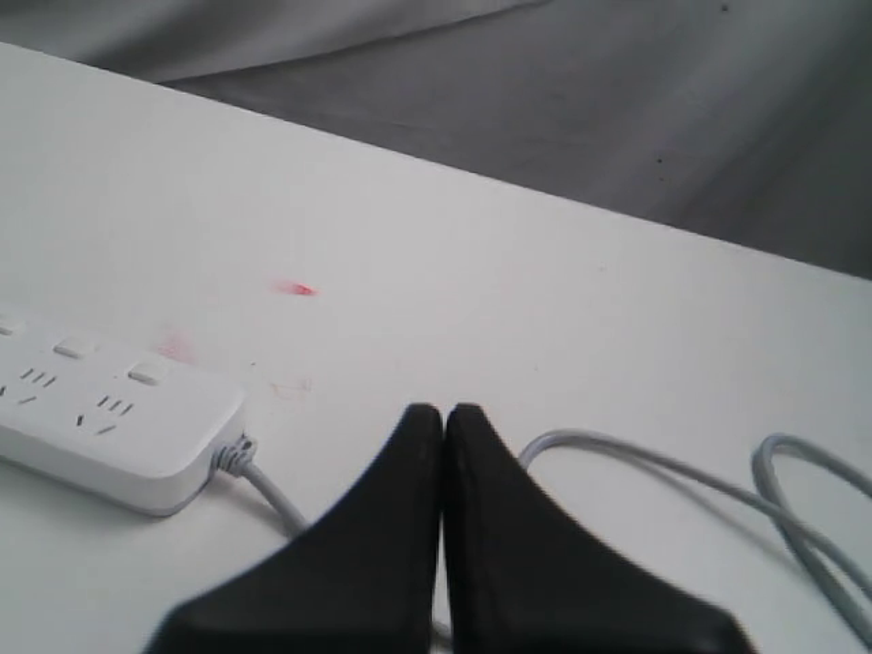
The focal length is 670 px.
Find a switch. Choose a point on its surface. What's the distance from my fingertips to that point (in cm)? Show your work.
Where the fingertips would meet: pixel (443, 486), depth ≈ 12.0 cm
Switch: pixel (76, 348), depth ≈ 34.4 cm
Forward = object depth - fingertip depth = 34.4 - 12.0 = 22.4 cm
Right of the fingertips ≈ -18.3 cm
Down from the fingertips ≈ -0.8 cm
Total distance = √(forward² + right² + down²) = √(22.4² + (-18.3)² + (-0.8)²) = 28.9 cm
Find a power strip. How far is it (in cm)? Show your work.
Pixel: (126, 423)
Opposite edges: (80, 486), (128, 347)
Size in the image = √((128 - 80)² + (486 - 347)²) = 147 px
Physical size ≈ 7.3 cm
Depth = focal length · physical size / size in the image = 670 · 7.3 / 147 = 33.3 cm
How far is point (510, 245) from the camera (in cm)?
58.8
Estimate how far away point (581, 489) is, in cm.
37.5
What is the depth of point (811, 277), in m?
0.635
